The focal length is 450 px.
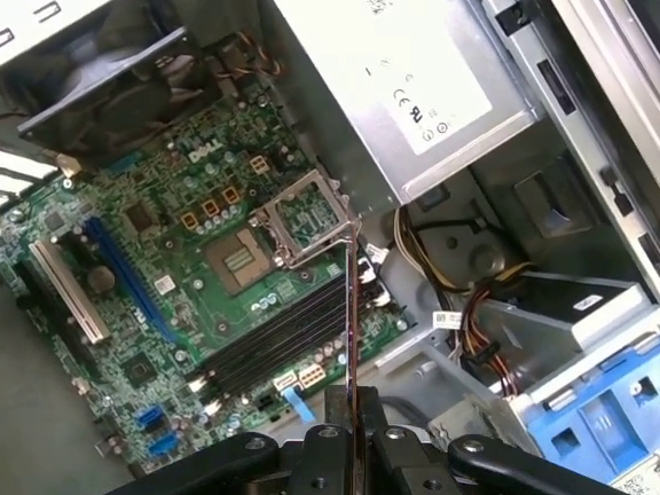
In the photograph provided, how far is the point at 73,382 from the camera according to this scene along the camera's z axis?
0.336m

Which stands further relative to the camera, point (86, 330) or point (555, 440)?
point (86, 330)

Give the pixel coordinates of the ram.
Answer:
(350, 325)

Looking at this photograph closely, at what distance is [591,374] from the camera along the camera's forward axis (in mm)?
215

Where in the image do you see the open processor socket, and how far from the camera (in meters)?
(240, 256), 0.348 meters

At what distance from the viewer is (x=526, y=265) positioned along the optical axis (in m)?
0.335

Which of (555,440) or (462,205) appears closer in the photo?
(555,440)

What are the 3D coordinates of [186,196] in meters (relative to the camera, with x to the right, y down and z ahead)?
(-0.111, -0.039, 0.346)

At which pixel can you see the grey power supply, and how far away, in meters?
(410, 72), 0.212 meters

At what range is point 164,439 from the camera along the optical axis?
1.118 feet

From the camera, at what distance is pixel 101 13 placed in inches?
7.52

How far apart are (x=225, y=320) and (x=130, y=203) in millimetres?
115

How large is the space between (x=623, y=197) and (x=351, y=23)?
0.149 meters

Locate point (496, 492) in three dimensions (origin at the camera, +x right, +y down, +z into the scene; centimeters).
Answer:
(3.6, 5.4, 9.7)

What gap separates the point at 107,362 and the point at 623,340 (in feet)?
1.114

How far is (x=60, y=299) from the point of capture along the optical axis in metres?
0.334

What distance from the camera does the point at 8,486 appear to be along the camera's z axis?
0.798 feet

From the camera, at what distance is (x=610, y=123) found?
0.671 feet

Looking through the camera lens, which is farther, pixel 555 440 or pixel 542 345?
pixel 542 345

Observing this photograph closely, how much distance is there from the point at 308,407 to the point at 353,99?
0.235 meters
